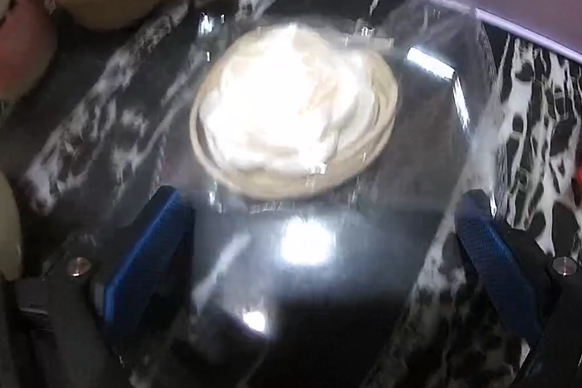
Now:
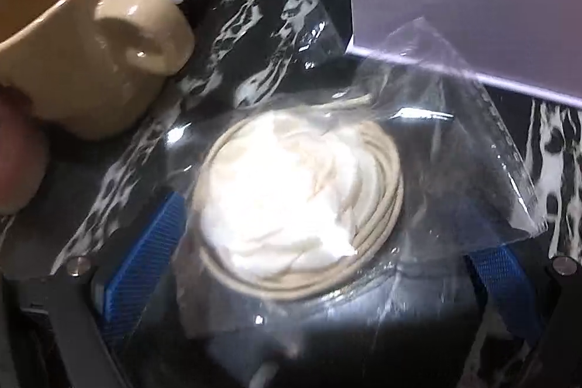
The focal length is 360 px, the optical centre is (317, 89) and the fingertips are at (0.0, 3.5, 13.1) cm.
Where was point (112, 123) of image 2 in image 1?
[122, 16]
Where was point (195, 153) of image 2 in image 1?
[197, 42]
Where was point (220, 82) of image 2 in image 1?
out of view
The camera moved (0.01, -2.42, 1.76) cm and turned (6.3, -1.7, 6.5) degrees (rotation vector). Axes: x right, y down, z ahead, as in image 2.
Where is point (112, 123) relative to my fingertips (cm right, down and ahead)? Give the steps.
Match in image 1: (122, 16)
Lens distortion: too large to triangulate
Depth by eye ≈ 14.3 cm
Right of the camera ≈ -9.3 cm
Down from the camera ≈ 1.5 cm
Offset = (right, down, depth) - fingertips = (-9.3, 1.5, 14.3) - (0.0, 3.5, 13.1) = (-9.3, -2.0, 1.2) cm
Would closing now pinch that exact spot? no
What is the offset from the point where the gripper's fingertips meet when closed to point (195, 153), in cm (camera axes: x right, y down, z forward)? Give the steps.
Match in image 1: (197, 42)
Lens distortion: too large to triangulate
Depth by eye ≈ 14.3 cm
Right of the camera ≈ -5.1 cm
Down from the camera ≈ 2.6 cm
Offset = (right, down, depth) - fingertips = (-5.1, 2.6, 14.3) - (0.0, 3.5, 13.1) = (-5.1, -0.9, 1.2) cm
Would closing now pinch that exact spot? no
